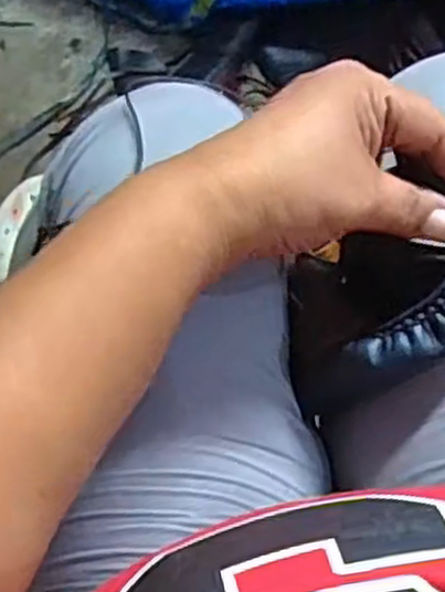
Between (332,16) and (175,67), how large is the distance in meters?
0.159

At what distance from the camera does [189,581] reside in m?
0.261

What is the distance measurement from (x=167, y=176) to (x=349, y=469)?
0.196 meters

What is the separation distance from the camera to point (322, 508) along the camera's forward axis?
0.272 m

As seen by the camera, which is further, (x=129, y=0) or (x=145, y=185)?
(x=129, y=0)

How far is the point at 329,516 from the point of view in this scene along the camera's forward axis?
0.267 meters

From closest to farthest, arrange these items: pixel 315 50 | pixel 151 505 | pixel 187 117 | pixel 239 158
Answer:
pixel 239 158
pixel 151 505
pixel 187 117
pixel 315 50

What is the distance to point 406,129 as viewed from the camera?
332 millimetres

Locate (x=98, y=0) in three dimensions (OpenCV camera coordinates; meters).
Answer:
(-0.126, -0.297, 0.871)

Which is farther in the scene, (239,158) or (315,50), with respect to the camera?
(315,50)

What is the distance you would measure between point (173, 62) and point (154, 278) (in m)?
0.606

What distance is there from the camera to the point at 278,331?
15.65 inches

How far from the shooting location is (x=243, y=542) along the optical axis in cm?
26.7

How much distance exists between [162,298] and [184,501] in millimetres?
101

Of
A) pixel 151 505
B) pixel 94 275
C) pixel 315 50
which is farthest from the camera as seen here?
pixel 315 50

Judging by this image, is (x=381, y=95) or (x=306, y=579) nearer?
(x=306, y=579)

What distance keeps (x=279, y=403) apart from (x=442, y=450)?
7.6 centimetres

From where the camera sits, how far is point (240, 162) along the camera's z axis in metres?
0.305

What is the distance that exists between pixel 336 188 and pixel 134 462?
13.6 cm

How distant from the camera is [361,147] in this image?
31.9cm

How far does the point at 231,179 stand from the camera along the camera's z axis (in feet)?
0.985

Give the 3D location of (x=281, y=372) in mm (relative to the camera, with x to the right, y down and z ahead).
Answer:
(28, 37, 395)

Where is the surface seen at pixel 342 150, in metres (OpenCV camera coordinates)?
(0.044, -0.052, 0.312)
